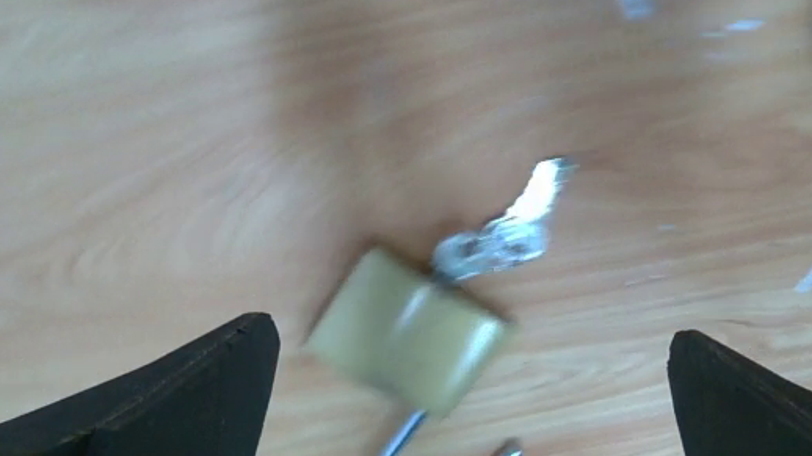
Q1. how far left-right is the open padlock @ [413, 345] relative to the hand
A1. left 2.3 cm

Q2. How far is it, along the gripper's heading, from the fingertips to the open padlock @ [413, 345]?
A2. 5.7 cm

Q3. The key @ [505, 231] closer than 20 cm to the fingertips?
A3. yes

